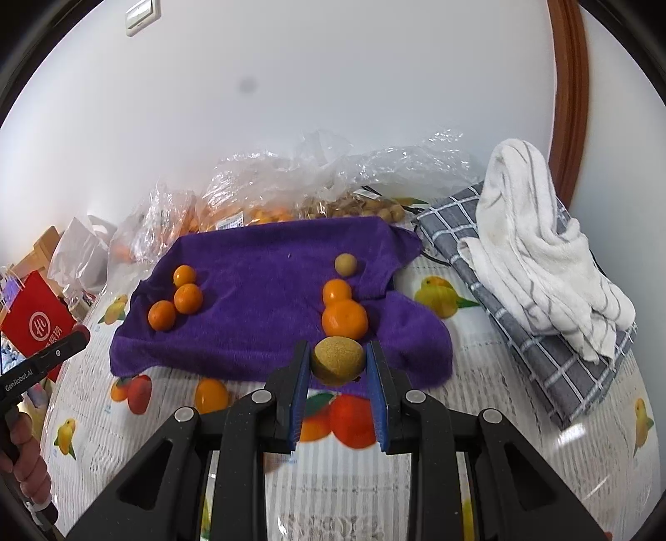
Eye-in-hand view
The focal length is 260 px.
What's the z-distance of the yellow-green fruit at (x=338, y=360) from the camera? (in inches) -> 4.3
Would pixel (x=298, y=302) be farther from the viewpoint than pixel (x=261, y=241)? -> No.
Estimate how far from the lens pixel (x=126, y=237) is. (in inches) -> 14.5
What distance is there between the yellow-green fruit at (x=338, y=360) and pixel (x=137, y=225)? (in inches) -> 18.9
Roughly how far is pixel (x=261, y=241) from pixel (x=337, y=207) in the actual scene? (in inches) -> 4.8
